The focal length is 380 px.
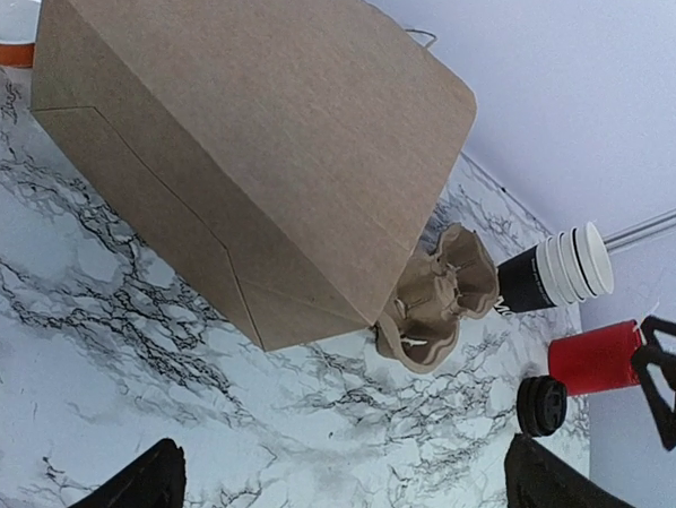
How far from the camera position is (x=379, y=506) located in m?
0.279

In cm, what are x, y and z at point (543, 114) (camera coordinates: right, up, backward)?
(32.1, 22.0, -51.4)

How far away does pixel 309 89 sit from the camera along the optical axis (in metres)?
0.224

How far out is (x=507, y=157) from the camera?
61.1cm

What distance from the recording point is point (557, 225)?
2.497 ft

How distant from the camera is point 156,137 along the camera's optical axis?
0.167 metres

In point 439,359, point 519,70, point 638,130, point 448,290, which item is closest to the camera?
point 439,359

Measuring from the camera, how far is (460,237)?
1.402ft

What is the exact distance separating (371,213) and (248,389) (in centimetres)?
15.0

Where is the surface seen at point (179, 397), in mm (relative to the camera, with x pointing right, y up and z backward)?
(-104, -93, -222)

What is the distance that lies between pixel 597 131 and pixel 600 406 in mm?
566

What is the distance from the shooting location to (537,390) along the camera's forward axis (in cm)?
44.7

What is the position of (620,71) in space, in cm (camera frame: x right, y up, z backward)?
(41.2, 27.1, -41.1)

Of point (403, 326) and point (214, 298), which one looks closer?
point (214, 298)

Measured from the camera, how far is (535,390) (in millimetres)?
448

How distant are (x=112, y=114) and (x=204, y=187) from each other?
0.229 ft

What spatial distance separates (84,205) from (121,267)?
52 millimetres

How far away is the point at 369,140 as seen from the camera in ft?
0.787

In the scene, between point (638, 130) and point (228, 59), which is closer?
point (228, 59)

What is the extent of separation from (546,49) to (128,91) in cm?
50.5

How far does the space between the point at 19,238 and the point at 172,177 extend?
124 millimetres

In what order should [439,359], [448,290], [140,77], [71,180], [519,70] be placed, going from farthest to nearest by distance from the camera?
[519,70] → [448,290] → [439,359] → [71,180] → [140,77]
